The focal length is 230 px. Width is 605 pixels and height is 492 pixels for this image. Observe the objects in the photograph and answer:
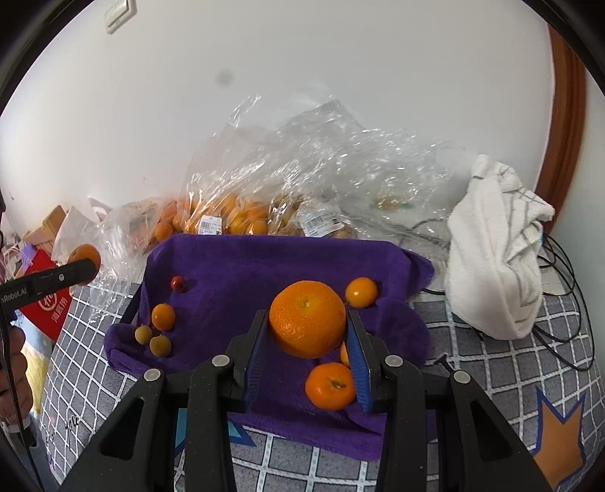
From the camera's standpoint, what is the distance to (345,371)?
16.8 cm

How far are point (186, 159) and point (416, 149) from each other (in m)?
0.404

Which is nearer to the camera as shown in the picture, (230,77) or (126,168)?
(230,77)

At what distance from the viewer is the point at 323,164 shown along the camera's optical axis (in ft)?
1.019

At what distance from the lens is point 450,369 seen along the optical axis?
173 mm

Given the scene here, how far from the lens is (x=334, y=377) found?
0.536 ft

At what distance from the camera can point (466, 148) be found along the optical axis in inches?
11.58

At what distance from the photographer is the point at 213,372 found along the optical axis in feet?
0.223

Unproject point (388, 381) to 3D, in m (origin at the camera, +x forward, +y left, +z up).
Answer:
(0.069, -0.028, -0.043)

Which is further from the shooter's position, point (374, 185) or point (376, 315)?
point (374, 185)

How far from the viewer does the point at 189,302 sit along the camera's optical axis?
0.903 ft

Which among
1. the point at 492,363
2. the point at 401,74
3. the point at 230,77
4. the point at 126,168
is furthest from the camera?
the point at 126,168

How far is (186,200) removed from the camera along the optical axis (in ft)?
1.210

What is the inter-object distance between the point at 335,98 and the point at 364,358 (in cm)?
34.4

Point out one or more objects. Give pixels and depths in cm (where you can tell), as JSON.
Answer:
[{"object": "bunched white cloth", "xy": [495, 249], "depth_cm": 17.4}, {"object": "small red fruit", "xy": [177, 282], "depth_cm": 27.8}, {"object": "red packet", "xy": [47, 302]}, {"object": "purple towel", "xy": [264, 265], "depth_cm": 29.9}, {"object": "mandarin", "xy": [329, 385], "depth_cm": 16.0}]

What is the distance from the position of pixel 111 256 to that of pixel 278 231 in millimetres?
330

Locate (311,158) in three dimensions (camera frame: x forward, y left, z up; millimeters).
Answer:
(319, -6, 145)

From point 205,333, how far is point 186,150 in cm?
34.0
